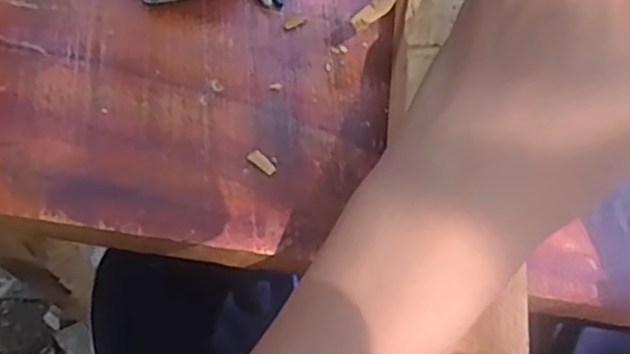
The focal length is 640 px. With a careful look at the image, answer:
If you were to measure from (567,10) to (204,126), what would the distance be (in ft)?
0.489

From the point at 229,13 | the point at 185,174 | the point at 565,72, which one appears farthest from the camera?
the point at 229,13

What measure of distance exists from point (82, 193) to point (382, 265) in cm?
12.7

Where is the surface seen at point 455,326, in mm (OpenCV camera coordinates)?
(41, 43, 192)

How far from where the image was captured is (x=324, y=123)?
0.280 meters

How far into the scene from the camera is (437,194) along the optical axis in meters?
0.196

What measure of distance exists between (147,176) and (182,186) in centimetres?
1.4

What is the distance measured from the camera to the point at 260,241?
259 mm

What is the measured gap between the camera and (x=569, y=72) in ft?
0.617

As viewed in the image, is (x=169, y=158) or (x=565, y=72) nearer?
(x=565, y=72)

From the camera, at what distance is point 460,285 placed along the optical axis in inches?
7.54

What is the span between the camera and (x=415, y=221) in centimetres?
19.6

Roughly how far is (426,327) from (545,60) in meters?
0.086

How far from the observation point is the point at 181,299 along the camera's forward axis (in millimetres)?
441

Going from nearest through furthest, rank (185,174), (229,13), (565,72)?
(565,72), (185,174), (229,13)

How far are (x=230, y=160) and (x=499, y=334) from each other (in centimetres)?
12.2

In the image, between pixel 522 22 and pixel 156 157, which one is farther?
pixel 156 157

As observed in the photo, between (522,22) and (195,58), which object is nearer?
(522,22)

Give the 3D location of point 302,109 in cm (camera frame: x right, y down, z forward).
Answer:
(-0.5, -3.0, 28.1)

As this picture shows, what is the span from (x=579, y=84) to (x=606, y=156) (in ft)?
0.074

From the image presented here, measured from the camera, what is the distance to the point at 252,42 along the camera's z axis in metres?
0.288

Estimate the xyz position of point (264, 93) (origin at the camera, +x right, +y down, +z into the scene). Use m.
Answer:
(-0.022, -0.037, 0.280)

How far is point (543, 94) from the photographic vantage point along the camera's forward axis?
0.190 meters
